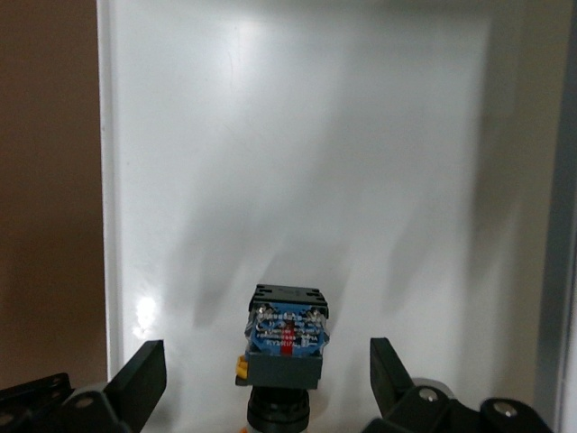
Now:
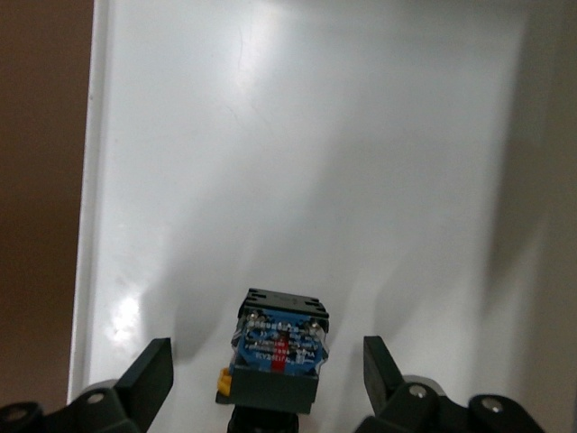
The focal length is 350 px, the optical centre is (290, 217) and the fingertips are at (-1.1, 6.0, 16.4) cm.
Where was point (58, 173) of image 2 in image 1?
[80, 198]
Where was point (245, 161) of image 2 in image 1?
[244, 172]
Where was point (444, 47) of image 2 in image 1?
[415, 51]
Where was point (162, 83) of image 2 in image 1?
[164, 108]
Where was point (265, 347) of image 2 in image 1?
[274, 335]
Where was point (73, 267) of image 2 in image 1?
[102, 278]
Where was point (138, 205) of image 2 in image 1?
[152, 219]
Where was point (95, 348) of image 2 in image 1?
[126, 347]
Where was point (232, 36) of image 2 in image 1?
[222, 60]
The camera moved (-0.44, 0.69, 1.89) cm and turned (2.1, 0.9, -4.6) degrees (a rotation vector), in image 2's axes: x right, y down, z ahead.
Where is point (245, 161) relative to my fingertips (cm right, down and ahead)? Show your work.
Match in image 1: (244, 172)
Lens distortion: small
With the camera's turn undone = (244, 172) rotated by (-2.1, -0.9, 4.6) degrees = (242, 181)
Parallax in y = 181 − 161 = 20 px
Pixels from centre = 181 − 217 = -36 px
Depth = (focal length × move down − pixels from centre × move ahead) ÷ parallax = (350 × 0.69 − (-36) × 1.89) ÷ 20 = (241.5 − (-68.04)) ÷ 20 = 309.54 ÷ 20 = 15.5 cm
Right of the camera = (x − centre x) × depth ÷ focal length = (245 − 290) × 15.5 ÷ 350 = -2.0 cm
Down from the camera = (y − centre y) × depth ÷ focal length = (161 − 217) × 15.5 ÷ 350 = -2.5 cm
From the fingertips = (right, down, depth) − fingertips = (-2.0, -2.5, 15.5) − (-1.1, 6.0, 16.4) = (-0.9, -8.5, -0.9) cm
Between the fingers? no
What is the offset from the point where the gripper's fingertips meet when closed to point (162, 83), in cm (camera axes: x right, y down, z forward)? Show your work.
Match in image 1: (164, 108)
Lens distortion: small
With the camera's turn undone = (164, 108) rotated by (-2.1, -0.9, 4.6) degrees = (168, 111)
Parallax in y = 111 − 83 = 28 px
Pixels from centre = 111 − 217 = -106 px
Depth = (focal length × move down − pixels from centre × move ahead) ÷ parallax = (350 × 0.69 − (-106) × 1.89) ÷ 28 = (241.5 − (-200.34)) ÷ 28 = 441.84 ÷ 28 = 15.8 cm
Right of the camera = (x − centre x) × depth ÷ focal length = (162 − 290) × 15.8 ÷ 350 = -5.8 cm
Down from the camera = (y − centre y) × depth ÷ focal length = (83 − 217) × 15.8 ÷ 350 = -6.0 cm
From the fingertips = (right, down, depth) − fingertips = (-5.8, -6.0, 15.8) − (-1.1, 6.0, 16.4) = (-4.7, -12.0, -0.6) cm
Between the fingers? no
